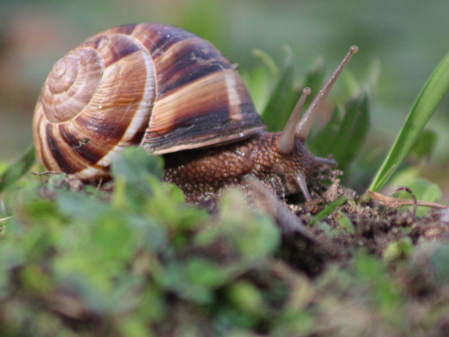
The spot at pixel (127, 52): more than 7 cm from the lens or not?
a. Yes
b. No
a
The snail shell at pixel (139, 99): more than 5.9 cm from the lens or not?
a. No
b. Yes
b
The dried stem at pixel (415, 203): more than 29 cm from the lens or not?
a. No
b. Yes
a
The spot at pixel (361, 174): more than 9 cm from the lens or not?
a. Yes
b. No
a
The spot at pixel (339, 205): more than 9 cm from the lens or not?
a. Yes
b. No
a
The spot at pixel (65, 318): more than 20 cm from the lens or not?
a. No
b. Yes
a
